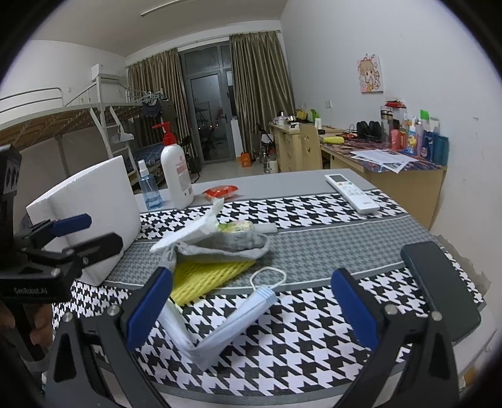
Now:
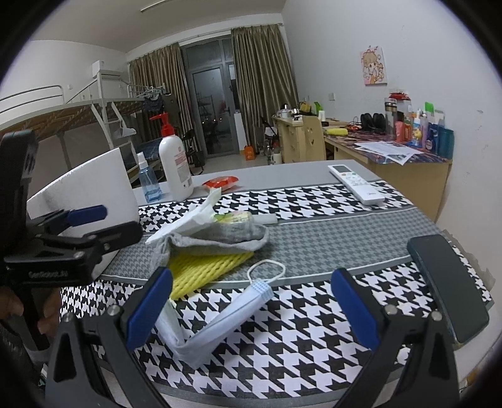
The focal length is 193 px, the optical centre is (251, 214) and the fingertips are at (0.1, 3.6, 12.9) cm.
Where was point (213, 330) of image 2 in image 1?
[222, 333]
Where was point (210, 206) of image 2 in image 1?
[214, 216]
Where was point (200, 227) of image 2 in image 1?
[205, 236]
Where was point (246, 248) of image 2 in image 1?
[249, 256]
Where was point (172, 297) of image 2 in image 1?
[179, 303]
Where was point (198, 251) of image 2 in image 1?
[203, 259]
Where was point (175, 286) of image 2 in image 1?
[181, 292]
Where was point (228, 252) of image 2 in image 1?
[232, 260]
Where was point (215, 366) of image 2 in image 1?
[223, 367]
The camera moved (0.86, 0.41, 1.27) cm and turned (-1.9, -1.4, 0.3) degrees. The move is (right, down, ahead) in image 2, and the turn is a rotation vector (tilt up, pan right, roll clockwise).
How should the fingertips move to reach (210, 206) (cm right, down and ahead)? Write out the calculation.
Match in image 1: (214, 216)
Lens distortion: small
Corrected for the turn = (214, 216) rotated by (1.9, 1.4, -0.3) degrees = (219, 210)
Disparity in x = 219 - 210 = 9 px, too small to triangulate
Estimated depth ~ 22.8 cm
Right of the camera = (x - centre x) * depth / focal length = (210 - 251) * 22.8 / 193 = -4.8 cm
Down from the camera = (y - centre y) * depth / focal length = (206 - 214) * 22.8 / 193 = -0.9 cm
Offset = (right, down, depth) - fingertips = (-4.8, -0.9, 22.8) - (0.1, 3.6, 12.9) = (-4.9, -4.5, 9.9) cm
Between the fingers? no
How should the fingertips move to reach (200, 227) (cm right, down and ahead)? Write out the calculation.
Match in image 1: (205, 236)
Lens distortion: small
Corrected for the turn = (205, 236) rotated by (1.9, 1.4, -0.3) degrees = (210, 230)
Disparity in x = 210 - 200 = 10 px
Pixels from centre = 210 - 251 = -41 px
Depth = (focal length * move right - pixels from centre * move ahead) / disparity = (193 * 0.86 - (-41) * 1.27) / 10 = (165.98 - (-52.07)) / 10 = 218.05 / 10 = 21.8 cm
Right of the camera = (x - centre x) * depth / focal length = (200 - 251) * 21.8 / 193 = -5.8 cm
Down from the camera = (y - centre y) * depth / focal length = (227 - 214) * 21.8 / 193 = 1.5 cm
Offset = (right, down, depth) - fingertips = (-5.8, 1.5, 21.8) - (0.1, 3.6, 12.9) = (-5.9, -2.1, 8.9) cm
Between the fingers? no
